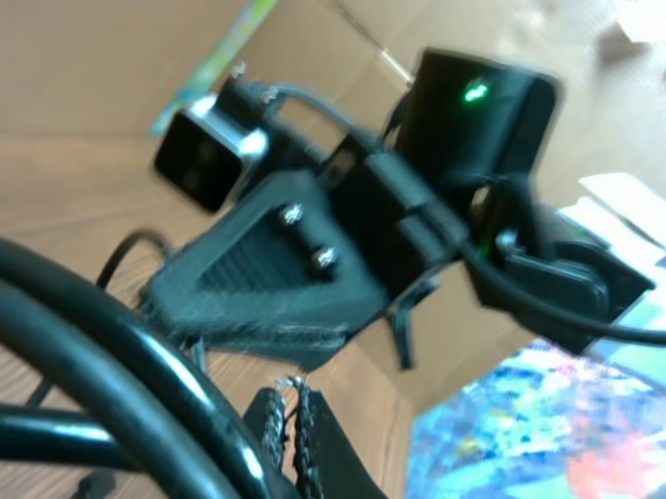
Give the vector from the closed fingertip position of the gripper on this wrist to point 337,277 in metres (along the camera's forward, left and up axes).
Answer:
(0.060, -0.010, 0.024)

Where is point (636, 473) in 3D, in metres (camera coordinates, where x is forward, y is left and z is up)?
(0.882, -0.562, -0.418)

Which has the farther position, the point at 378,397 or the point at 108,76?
the point at 378,397

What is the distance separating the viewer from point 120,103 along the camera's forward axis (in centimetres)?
75.2

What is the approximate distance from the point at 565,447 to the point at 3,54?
1.124 metres

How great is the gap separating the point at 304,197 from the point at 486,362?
0.843 metres

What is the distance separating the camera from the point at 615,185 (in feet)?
2.586

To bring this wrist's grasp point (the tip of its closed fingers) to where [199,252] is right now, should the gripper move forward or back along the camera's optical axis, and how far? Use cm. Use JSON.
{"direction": "forward", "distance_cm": 4.3}

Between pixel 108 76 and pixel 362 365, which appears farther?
pixel 362 365

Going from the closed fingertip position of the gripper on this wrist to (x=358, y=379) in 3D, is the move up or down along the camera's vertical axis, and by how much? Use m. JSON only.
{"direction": "down", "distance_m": 0.214}

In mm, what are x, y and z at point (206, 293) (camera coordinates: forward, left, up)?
(130, 38, -13)

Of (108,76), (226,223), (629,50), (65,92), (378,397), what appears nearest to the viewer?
(226,223)

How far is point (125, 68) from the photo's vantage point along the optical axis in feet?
2.258

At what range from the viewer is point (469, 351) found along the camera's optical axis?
0.918 m

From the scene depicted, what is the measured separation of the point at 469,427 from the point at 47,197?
887mm

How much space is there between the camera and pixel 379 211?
6.61 inches

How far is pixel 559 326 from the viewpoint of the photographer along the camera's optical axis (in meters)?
0.233

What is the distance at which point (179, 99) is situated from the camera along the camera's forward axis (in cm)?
89.2

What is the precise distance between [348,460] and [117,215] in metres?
0.681

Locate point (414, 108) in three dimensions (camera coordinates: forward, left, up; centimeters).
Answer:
(22.5, -3.9, 6.9)

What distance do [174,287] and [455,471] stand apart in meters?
1.032

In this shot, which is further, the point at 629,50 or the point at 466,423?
the point at 466,423

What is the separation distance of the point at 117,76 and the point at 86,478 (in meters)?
0.585

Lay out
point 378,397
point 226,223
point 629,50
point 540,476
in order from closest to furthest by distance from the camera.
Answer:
point 226,223, point 629,50, point 378,397, point 540,476

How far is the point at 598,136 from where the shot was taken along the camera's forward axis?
2.539 ft

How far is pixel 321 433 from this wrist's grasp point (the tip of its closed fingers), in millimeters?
25

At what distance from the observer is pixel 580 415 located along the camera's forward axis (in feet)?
2.924
